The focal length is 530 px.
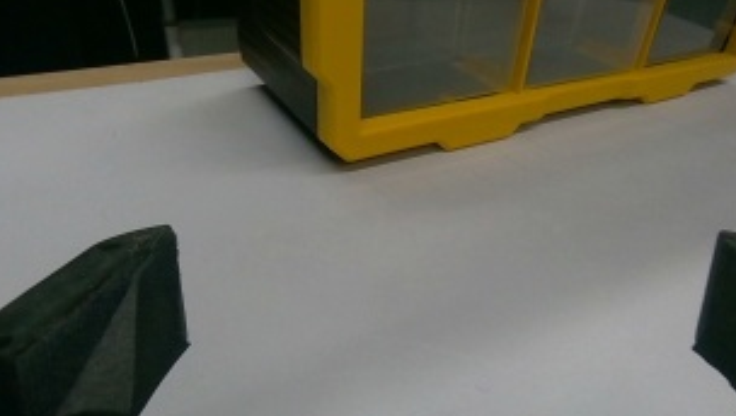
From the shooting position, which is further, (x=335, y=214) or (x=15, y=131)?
(x=15, y=131)

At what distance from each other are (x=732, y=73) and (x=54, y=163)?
1.652 ft

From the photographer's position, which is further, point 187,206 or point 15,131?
point 15,131

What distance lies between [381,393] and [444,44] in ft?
0.65

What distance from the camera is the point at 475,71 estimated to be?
31.1cm

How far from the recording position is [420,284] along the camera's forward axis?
0.22 meters

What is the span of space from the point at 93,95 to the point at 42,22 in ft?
3.27

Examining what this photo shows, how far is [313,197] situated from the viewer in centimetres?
26.9

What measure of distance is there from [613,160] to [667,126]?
0.267 feet

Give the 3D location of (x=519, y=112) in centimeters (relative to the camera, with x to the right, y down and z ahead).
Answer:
(9.6, -6.0, 32.9)

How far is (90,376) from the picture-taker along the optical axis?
66 mm

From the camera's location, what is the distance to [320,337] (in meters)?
0.19

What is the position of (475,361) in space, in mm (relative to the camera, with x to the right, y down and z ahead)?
(38, 55, 184)

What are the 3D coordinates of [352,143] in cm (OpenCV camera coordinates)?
(-0.8, -3.4, 28.0)

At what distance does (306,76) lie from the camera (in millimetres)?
280

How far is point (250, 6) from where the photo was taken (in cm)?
32.7

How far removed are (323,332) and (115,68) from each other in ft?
1.03

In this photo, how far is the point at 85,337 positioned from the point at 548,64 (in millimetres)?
330

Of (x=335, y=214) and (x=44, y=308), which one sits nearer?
(x=44, y=308)

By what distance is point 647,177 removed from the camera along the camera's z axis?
0.30m

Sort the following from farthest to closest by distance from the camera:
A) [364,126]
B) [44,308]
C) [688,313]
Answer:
[364,126] > [688,313] > [44,308]

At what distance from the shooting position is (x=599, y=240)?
250mm

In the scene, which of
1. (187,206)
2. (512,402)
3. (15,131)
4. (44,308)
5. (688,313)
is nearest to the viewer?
(44,308)
